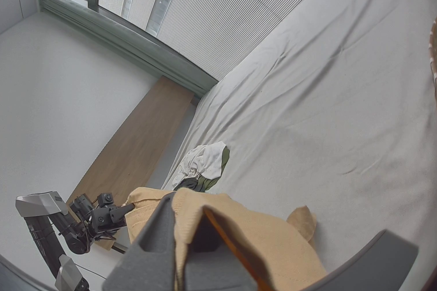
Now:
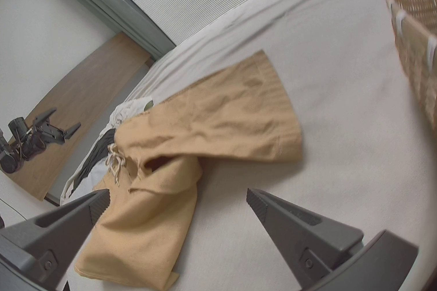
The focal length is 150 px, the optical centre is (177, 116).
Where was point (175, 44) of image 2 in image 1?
[217, 79]
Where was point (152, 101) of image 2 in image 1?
[227, 148]
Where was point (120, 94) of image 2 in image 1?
[174, 137]
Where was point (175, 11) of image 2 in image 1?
[211, 48]
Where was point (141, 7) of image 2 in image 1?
[177, 50]
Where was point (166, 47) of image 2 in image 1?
[208, 84]
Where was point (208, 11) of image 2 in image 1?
[243, 42]
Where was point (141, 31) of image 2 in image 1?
[182, 73]
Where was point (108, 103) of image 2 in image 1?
[165, 147]
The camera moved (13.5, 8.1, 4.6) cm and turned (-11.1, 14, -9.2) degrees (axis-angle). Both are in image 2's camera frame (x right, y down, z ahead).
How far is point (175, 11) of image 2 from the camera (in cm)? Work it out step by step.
Match in image 1: (211, 48)
Lens distortion: too large to triangulate
Depth by eye ≈ 109.2 cm
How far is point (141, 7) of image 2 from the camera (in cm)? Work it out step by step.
Match in image 1: (177, 50)
Lens distortion: too large to triangulate
Depth by eye ≈ 116.0 cm
